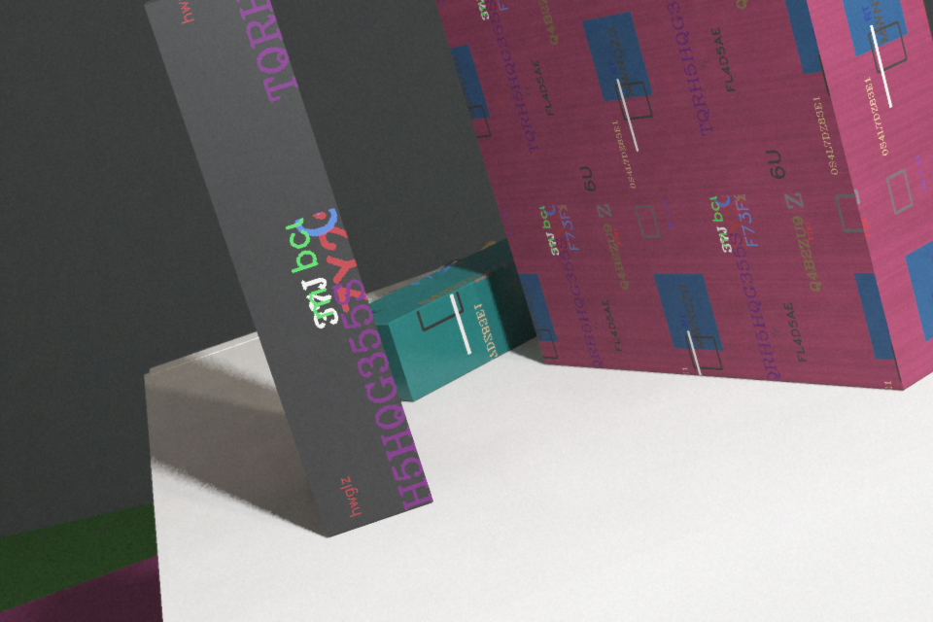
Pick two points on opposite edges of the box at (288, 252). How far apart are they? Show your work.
Actual size: about 3.9 cm
Opposite edges: (236, 270), (345, 233)
Size in the image = sqrt((345 - 236)^2 + (270 - 233)^2) = 115 px
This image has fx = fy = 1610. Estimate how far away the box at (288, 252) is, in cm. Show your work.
Distance from the camera = focal length * actual size / size in the image = 1610 * 3.9 / 115 = 54.6 cm
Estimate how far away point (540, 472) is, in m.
0.561
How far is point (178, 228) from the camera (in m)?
3.943
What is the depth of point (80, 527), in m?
4.164
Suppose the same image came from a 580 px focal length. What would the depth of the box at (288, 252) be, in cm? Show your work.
Distance from the camera = focal length * actual size / size in the image = 580 * 3.9 / 115 = 19.7 cm
